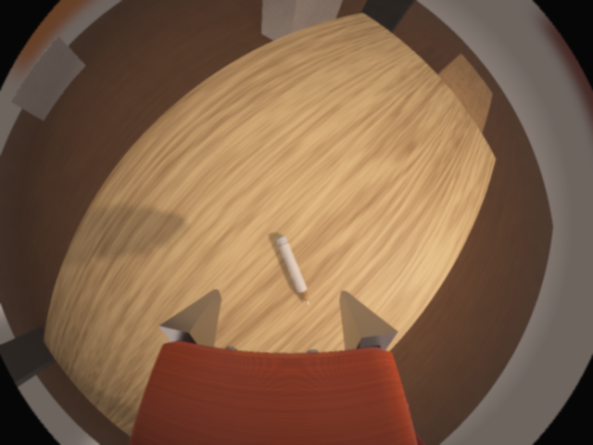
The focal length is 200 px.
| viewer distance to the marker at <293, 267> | 9.0 inches |
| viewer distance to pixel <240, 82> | 9.5 inches |
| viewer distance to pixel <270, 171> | 9.5 inches |
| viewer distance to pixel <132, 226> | 8.4 inches |
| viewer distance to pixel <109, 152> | 34.3 inches |
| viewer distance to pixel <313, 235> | 9.7 inches |
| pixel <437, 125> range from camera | 11.4 inches |
